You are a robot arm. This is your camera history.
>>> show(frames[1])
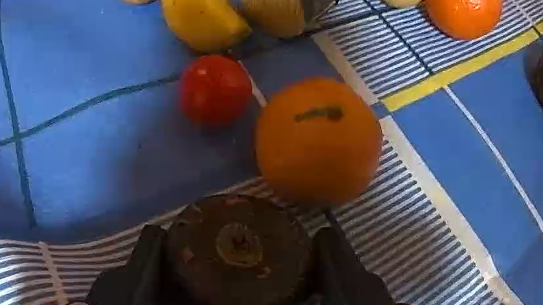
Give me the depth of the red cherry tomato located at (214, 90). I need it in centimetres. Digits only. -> 13.2
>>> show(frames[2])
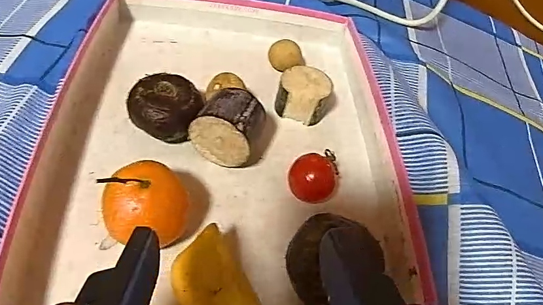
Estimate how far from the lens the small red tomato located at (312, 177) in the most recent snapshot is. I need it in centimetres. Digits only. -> 20.0
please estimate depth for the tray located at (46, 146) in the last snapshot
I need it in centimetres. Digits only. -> 18.3
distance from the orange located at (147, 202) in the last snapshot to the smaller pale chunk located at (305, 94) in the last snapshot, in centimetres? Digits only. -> 12.0
